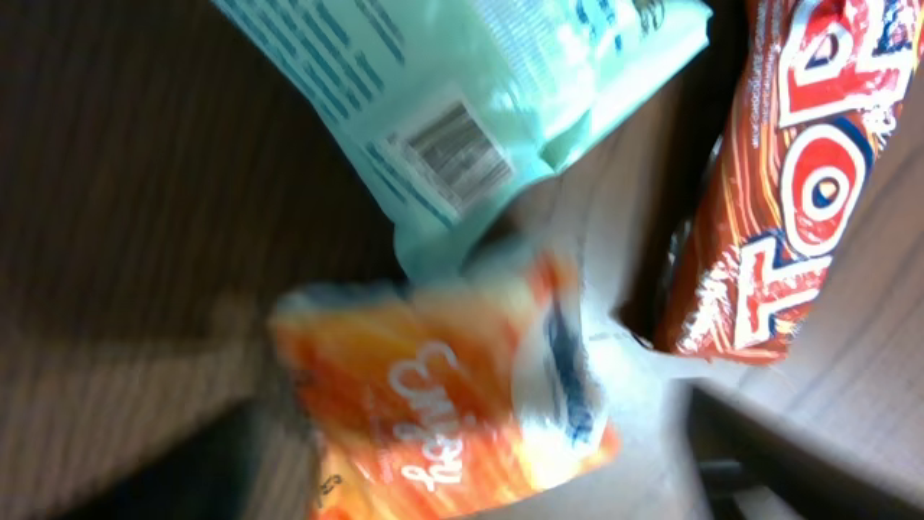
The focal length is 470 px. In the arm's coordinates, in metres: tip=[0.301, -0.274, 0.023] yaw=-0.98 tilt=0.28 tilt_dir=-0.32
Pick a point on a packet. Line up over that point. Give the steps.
Packet: pixel (835, 48)
Going straight down, the gripper lands at: (456, 430)
Offset right in the picture ~ 0.091 m
Offset up in the picture ~ 0.076 m
Picture right, in the arm's axes = (cos(yaw), sin(yaw)) = (cos(-0.98), sin(-0.98)) = (0.557, -0.830)
Picture up, in the arm's axes = (-sin(yaw), cos(yaw)) = (0.830, 0.557)
Move = offset right * picture right + offset up * picture up = 0.091 * (0.557, -0.830) + 0.076 * (0.830, 0.557) = (0.114, -0.033) m
Target = tip + move = (0.301, -0.274) + (0.114, -0.033) = (0.415, -0.307) m
Length of the move = sqrt(0.114**2 + (-0.033)**2) = 0.119 m
Lined up before the move (within 0.02 m)? 0.119 >= 0.02, so no
